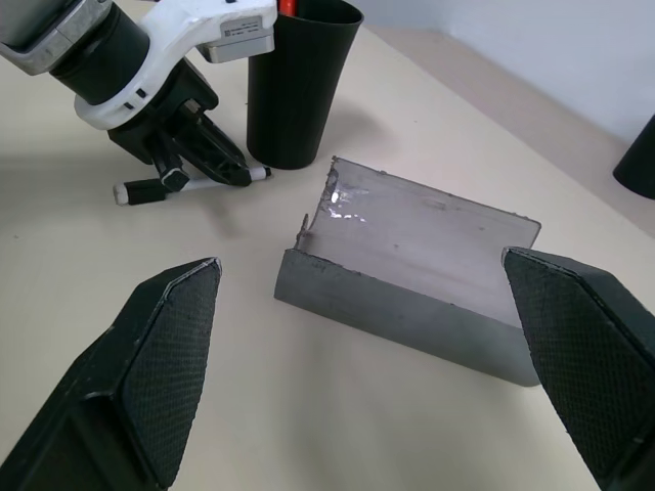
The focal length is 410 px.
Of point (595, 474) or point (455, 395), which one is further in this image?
point (455, 395)

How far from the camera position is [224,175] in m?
0.270

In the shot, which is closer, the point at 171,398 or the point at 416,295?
the point at 171,398

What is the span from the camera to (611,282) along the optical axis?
0.073 meters

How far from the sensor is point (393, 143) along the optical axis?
1.286ft

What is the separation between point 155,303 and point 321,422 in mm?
135

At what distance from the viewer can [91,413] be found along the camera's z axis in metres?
0.055

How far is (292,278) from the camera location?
0.216m

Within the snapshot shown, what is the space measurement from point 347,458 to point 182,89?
0.677ft

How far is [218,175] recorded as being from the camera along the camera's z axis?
268 mm

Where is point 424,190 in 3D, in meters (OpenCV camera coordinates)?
(0.070, -0.037, 0.280)

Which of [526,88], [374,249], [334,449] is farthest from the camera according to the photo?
[526,88]

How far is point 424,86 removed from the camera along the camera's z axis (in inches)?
21.11

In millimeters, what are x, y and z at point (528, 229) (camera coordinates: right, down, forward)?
(140, -10, 275)

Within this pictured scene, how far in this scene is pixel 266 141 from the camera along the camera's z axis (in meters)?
0.306

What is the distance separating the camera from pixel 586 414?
0.070 m

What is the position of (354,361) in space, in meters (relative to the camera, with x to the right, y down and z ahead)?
(0.016, 0.061, 0.210)

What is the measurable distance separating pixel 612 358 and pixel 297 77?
0.810 ft

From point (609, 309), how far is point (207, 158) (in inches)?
9.21

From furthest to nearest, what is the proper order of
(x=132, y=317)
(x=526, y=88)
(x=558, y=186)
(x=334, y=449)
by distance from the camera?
1. (x=526, y=88)
2. (x=558, y=186)
3. (x=334, y=449)
4. (x=132, y=317)

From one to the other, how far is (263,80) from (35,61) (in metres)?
0.132

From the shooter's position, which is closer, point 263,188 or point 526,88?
point 263,188

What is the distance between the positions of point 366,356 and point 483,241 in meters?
0.130
